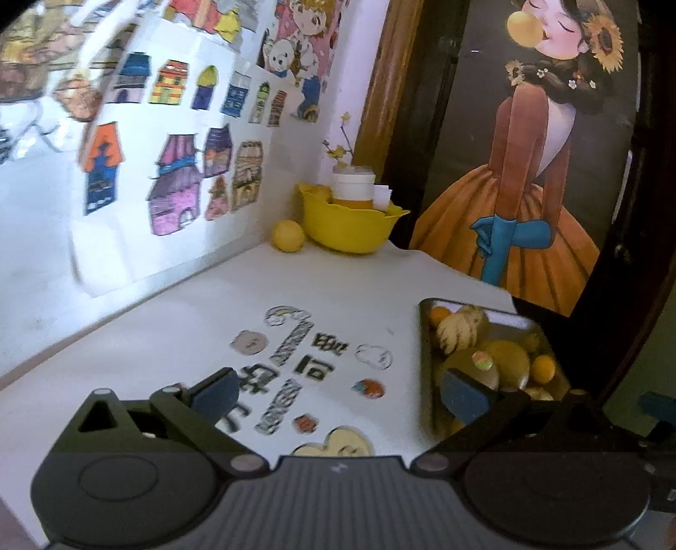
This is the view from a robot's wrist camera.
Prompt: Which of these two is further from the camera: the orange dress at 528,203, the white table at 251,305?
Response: The orange dress is more distant.

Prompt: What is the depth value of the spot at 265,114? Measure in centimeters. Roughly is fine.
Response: The camera is 42 cm from the spot at 265,114.

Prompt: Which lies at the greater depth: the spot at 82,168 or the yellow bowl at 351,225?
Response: Probably the yellow bowl at 351,225.

